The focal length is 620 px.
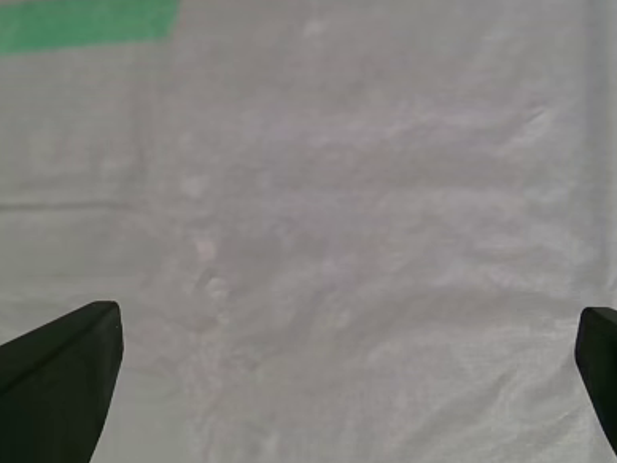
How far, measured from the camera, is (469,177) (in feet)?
0.829

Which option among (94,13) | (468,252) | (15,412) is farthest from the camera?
(468,252)

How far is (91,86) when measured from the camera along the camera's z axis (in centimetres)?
24.3

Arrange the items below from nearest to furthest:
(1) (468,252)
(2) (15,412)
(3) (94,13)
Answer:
(2) (15,412)
(3) (94,13)
(1) (468,252)

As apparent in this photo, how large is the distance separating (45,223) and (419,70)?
0.165 m

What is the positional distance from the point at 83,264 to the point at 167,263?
3.5 cm

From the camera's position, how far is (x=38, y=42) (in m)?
0.239

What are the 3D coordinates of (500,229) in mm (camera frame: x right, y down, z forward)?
(80, -1, 257)

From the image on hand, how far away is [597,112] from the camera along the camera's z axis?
0.816ft

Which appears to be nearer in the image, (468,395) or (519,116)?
(519,116)

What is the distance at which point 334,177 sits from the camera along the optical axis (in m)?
0.251

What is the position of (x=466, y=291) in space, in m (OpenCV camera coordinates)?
(0.067, 0.025, 0.261)

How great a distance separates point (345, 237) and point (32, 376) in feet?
0.613

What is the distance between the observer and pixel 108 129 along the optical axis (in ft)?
0.806

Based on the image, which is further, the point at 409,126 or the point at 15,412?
the point at 409,126

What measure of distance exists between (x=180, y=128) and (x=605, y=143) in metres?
0.173

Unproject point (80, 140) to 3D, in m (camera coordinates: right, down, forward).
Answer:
(-0.092, -0.037, 0.246)

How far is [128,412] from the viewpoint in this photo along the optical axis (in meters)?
0.266

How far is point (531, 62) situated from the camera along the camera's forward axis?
0.245 metres

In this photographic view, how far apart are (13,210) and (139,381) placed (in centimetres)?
8.9

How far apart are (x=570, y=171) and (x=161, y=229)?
0.558 ft

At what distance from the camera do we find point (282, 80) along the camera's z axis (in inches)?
9.61

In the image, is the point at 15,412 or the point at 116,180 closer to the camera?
the point at 15,412
